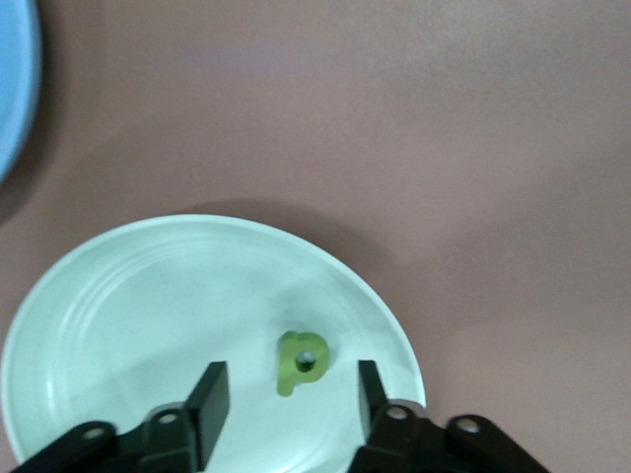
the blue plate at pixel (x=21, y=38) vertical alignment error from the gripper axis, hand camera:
Up: 136 millimeters.
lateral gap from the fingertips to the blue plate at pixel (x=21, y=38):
Left: 101 millimeters.
